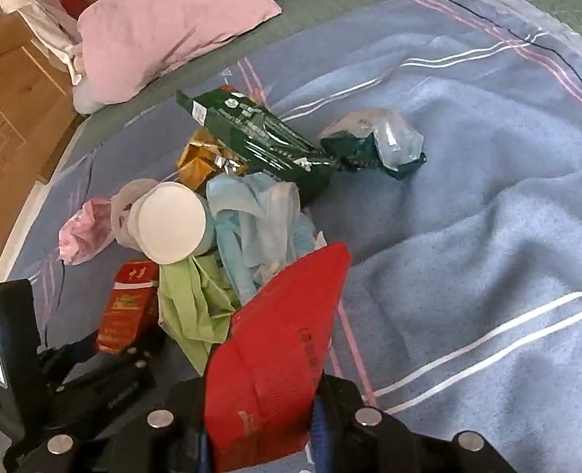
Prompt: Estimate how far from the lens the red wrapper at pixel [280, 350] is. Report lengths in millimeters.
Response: 95 millimeters.

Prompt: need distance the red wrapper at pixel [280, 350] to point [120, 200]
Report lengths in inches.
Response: Roughly 10.3 inches in a straight line.

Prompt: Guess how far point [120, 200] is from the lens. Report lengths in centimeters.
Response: 29.3 centimeters.

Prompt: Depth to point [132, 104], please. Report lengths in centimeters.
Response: It's roughly 67.4 centimeters from the lens.

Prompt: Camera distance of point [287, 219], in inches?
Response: It's roughly 7.9 inches from the lens.

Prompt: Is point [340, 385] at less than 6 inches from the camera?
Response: Yes

